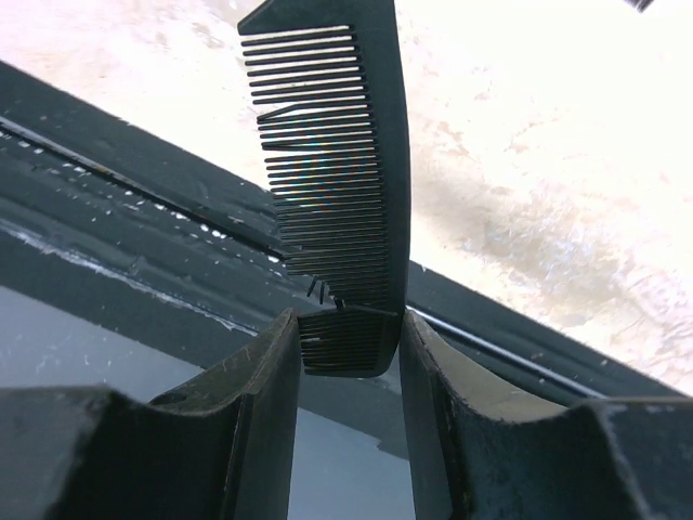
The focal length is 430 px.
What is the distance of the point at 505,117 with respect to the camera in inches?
9.99

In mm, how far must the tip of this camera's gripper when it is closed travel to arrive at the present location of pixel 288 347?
41

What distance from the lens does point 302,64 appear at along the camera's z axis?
0.315ft

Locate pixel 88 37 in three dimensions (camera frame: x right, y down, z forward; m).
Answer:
(-0.152, -0.130, 0.239)

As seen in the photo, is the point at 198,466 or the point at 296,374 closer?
the point at 198,466

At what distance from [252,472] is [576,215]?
0.894ft

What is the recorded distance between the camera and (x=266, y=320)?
313 mm

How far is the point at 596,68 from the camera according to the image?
24.0cm

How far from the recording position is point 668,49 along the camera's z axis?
23.6 centimetres

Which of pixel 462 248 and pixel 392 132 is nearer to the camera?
pixel 392 132

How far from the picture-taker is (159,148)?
0.266m

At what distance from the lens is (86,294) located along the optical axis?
30.3 cm

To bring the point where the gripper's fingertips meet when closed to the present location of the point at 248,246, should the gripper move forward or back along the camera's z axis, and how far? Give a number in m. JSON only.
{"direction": "forward", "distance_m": 0.142}

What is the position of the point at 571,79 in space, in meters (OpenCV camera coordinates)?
(0.125, -0.108, 0.243)

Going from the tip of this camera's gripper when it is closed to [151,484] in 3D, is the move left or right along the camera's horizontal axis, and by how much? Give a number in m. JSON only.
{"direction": "left", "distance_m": 0.020}

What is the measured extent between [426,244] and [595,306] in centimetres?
13.6

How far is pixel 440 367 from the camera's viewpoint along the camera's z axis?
0.092 metres

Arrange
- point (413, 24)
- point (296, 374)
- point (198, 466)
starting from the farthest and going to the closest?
point (413, 24) > point (296, 374) > point (198, 466)

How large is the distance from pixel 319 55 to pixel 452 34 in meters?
0.174

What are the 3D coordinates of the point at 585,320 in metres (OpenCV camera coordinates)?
(0.171, 0.040, 0.315)

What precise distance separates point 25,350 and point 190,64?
256 mm

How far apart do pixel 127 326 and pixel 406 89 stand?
0.257 meters

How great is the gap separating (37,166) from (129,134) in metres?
0.065

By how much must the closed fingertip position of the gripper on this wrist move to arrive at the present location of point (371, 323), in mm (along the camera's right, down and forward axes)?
(7, 0, -14)

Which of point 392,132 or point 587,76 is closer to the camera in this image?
point 392,132

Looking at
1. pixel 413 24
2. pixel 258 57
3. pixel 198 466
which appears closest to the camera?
pixel 198 466

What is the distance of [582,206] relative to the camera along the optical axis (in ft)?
0.907
